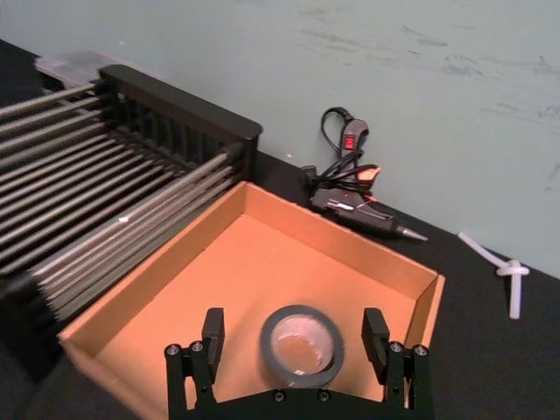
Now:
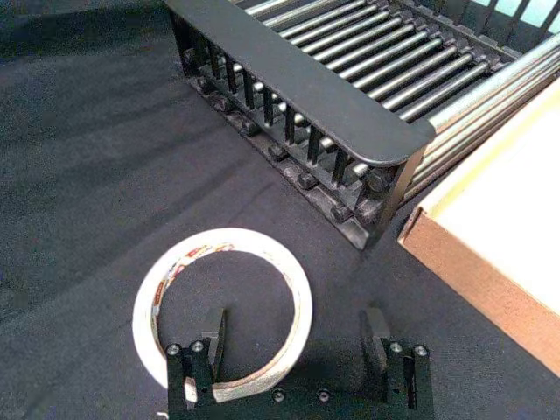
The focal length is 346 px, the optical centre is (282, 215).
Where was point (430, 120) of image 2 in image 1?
[37, 269]
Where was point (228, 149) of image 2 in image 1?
out of view
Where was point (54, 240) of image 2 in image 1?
out of view
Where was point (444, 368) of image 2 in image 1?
out of view
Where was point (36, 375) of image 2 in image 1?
out of view
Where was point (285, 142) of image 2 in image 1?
out of view
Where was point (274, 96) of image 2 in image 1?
out of view
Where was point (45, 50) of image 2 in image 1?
out of view
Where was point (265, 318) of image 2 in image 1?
out of view
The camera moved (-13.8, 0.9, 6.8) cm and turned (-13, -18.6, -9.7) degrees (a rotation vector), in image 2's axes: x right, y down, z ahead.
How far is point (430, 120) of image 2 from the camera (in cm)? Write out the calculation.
Match in image 1: (37, 269)
Lens distortion: small
Without the rotation = (37, 269) rotated by (13, 18.6, 9.7) degrees = (179, 160)
Disparity in x = 179 − 430 = -251 px
Pixels from centre = 179 − 282 = -103 px
Depth = (focal length × move right − pixels from centre × move ahead) / disparity = (346 × (-13.8) − (-103) × 6.8) / (-251) = (-4774.8 − (-700.4)) / (-251) = -4074.4 / (-251) = 16.2 cm
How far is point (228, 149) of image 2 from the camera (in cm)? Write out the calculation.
Match in image 1: out of view, so can't triangulate
Depth ≈ 25.9 cm
